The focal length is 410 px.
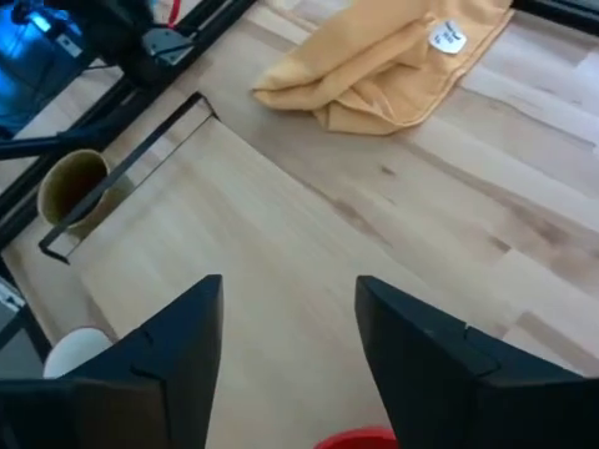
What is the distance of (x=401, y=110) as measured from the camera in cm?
51.4

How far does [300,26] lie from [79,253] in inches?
18.42

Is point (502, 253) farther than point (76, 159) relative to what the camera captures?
No

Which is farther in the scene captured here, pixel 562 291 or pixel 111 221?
pixel 562 291

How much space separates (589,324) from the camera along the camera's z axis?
1.278 feet

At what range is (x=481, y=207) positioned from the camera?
453 millimetres

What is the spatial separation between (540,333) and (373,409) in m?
0.217

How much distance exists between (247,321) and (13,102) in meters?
2.049

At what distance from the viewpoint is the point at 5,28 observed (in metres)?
1.912

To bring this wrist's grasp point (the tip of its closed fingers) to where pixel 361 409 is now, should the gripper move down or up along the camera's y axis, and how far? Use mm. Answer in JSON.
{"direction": "down", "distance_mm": 103}

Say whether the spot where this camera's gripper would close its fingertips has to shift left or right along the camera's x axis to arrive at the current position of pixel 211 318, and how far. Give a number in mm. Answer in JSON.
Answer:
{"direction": "left", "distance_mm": 19}

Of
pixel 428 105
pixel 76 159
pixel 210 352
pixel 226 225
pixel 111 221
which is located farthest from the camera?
pixel 428 105

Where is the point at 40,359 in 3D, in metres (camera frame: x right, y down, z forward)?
(-0.333, 0.175, 0.492)

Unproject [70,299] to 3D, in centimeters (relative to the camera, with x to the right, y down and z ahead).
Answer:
(-30.8, 10.2, 51.9)

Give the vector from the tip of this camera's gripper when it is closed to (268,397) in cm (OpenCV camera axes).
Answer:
(-2.2, 10.2, 17.3)

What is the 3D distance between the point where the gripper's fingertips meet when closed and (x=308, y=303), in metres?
0.198

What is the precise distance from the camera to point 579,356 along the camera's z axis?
0.382 metres

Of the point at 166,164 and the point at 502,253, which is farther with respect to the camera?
the point at 502,253

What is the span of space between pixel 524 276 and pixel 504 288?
0.074 ft

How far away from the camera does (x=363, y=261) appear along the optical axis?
0.307m

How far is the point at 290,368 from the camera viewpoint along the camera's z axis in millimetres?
288

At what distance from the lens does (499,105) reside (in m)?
0.495

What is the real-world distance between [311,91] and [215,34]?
0.818 feet

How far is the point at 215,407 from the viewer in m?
0.285

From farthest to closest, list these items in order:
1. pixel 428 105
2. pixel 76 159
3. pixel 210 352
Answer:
pixel 428 105
pixel 76 159
pixel 210 352

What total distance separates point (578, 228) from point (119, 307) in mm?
440

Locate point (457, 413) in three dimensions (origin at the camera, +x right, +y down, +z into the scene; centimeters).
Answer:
(2.5, 3.0, 6.7)
